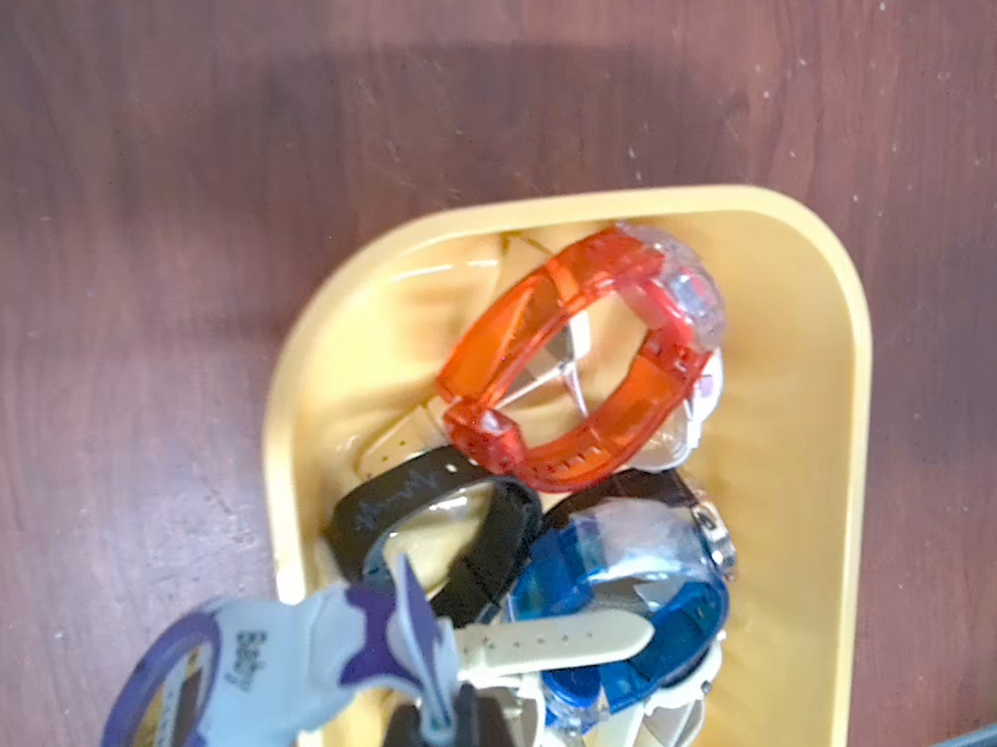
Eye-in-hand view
Can you tell whether the translucent orange watch is broader than 11cm?
(1) No
(2) Yes
Answer: (1)
camera to the translucent orange watch distance pls
(1) 18cm
(2) 9cm
Answer: (1)
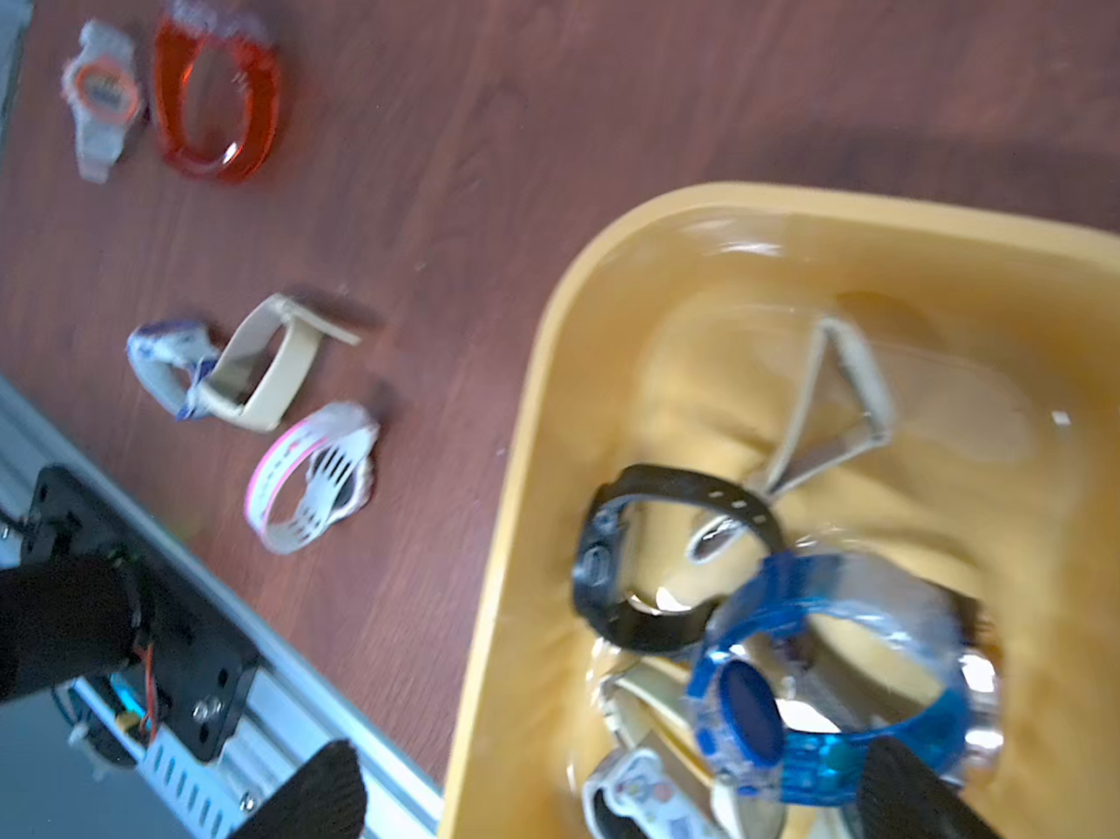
Can you tell whether the blue watch at pixel (x=784, y=764) is broader than 3.8cm?
(1) Yes
(2) No
Answer: (1)
camera to the beige watch at pixel (x=244, y=401) distance pls
(1) 105cm
(2) 29cm
(3) 55cm
(4) 15cm
Answer: (2)
